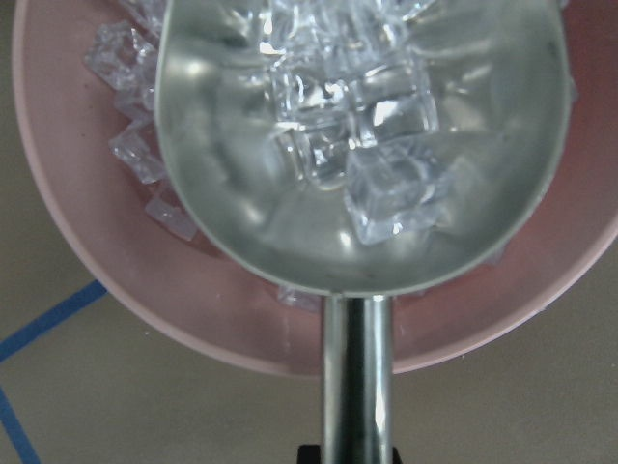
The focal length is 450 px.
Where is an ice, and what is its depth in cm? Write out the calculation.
Location: (398, 184)
Edge pixels: (345, 202), (448, 173)
Size in pixels = √((448 − 345)² + (202 − 173)²) = 107 px
Real size ≈ 2.6 cm
Depth = focal length × real size / size in pixels = 450 × 2.6 / 107 = 10.9 cm
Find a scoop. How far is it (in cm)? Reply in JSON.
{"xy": [284, 227], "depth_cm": 11.0}
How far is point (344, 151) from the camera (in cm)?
11.4
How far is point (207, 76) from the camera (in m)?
0.12
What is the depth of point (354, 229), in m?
0.11
